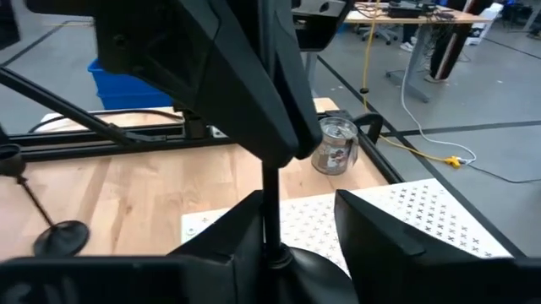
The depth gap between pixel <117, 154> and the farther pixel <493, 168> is 149 centimeters.
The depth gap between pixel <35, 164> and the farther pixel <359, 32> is 393 centimeters.
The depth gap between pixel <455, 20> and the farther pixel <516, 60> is 149 centimeters.
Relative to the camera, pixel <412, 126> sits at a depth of 243 centimeters.
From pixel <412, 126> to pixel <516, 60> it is 306 centimeters.
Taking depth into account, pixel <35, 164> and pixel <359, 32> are 480 centimeters apart.
